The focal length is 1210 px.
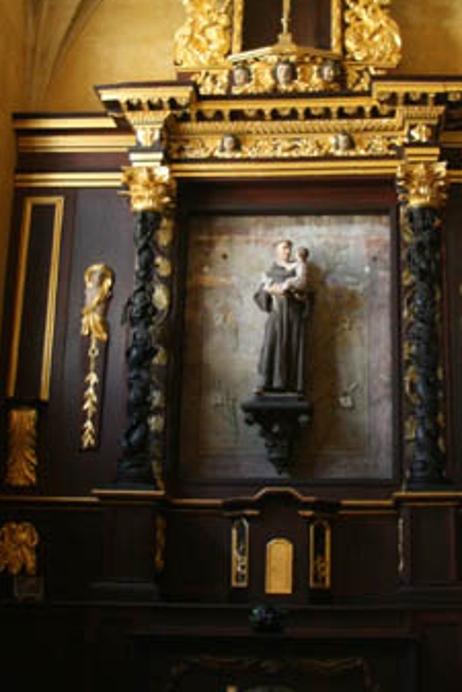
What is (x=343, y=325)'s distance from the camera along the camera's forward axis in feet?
33.2

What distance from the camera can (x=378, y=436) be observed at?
388 inches

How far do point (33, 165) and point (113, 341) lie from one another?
1781mm

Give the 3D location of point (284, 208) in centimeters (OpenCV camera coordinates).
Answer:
(46, -119, 1038)

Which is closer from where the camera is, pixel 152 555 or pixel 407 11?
pixel 152 555

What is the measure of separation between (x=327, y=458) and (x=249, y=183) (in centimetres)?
246

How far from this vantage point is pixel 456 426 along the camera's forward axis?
969 centimetres

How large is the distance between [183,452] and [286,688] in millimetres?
2368

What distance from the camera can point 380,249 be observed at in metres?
10.3

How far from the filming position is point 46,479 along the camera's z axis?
390 inches

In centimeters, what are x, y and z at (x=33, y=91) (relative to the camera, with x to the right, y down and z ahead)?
(-179, -232, 1094)

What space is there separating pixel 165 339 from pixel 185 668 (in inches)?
103

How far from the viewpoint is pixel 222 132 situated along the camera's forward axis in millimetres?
10300

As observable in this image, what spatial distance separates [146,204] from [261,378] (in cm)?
177

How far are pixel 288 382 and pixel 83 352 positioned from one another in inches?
70.8

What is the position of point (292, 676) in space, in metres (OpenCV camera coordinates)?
(0.43, 2.25, 8.44)

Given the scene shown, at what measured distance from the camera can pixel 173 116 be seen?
33.4ft

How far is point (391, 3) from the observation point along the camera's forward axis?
10814mm

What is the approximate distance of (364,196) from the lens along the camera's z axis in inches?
406

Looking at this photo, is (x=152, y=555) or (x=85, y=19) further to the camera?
(x=85, y=19)
